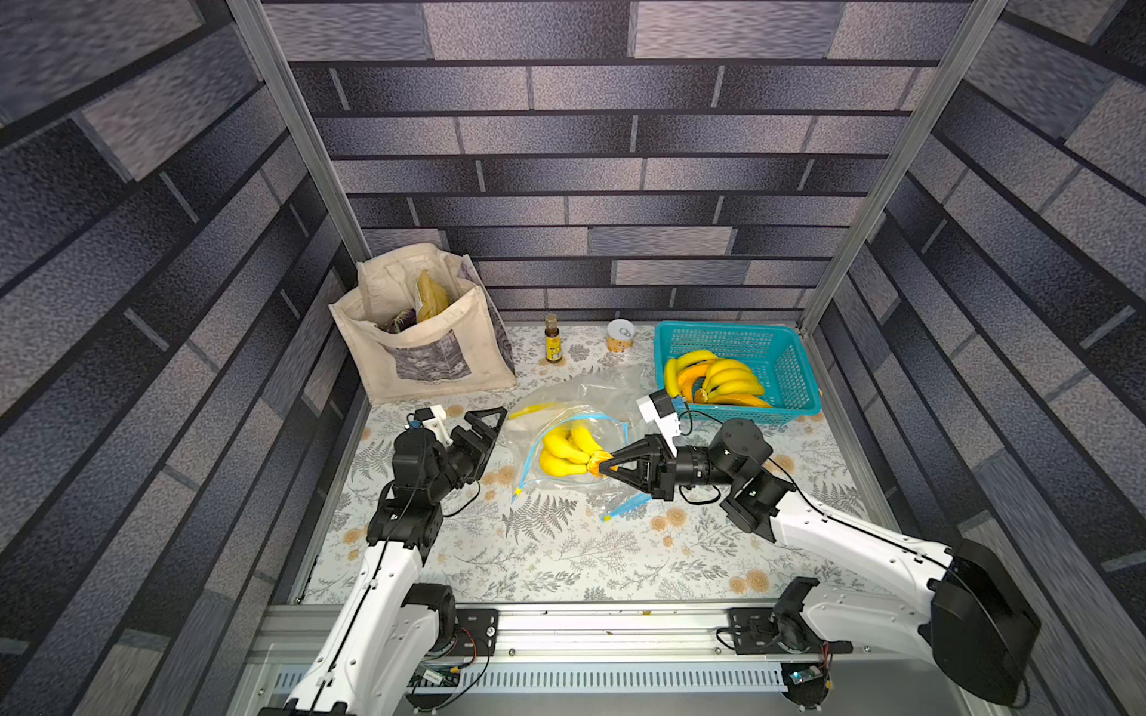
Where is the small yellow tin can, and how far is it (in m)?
(619, 332), 1.137 m
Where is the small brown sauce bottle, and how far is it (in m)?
(553, 334), 1.081 m
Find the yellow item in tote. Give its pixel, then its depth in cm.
(435, 297), 96.9 cm
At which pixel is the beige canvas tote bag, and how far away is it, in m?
(421, 322), 0.856 m
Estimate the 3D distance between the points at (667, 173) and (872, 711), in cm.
134.0
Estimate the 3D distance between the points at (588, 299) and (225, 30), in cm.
86.2
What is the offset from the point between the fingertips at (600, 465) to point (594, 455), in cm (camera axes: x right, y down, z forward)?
-0.9, -1.5, -0.4
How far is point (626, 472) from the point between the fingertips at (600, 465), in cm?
4.4
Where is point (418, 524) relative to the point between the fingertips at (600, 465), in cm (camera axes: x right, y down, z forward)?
-24.4, 6.2, -7.1
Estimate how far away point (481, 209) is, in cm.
100.5
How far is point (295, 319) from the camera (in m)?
0.844
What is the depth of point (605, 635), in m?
0.769
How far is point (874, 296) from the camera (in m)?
0.996
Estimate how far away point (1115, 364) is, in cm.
54.0
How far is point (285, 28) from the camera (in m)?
0.732
